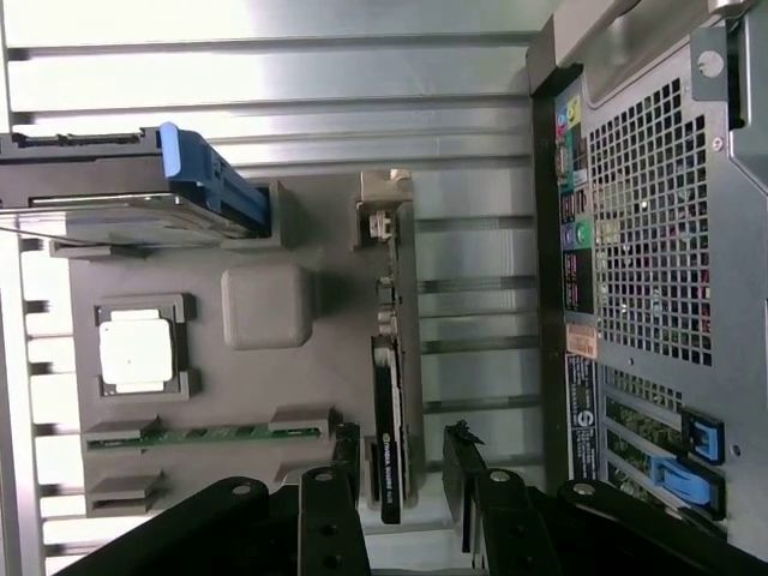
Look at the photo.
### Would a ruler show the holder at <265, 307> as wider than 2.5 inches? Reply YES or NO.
NO

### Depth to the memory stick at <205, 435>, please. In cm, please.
28.3 centimetres

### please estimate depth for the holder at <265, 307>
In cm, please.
15.9 centimetres

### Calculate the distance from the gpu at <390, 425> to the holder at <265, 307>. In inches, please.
3.9 inches

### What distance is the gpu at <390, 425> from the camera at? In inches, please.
8.9 inches

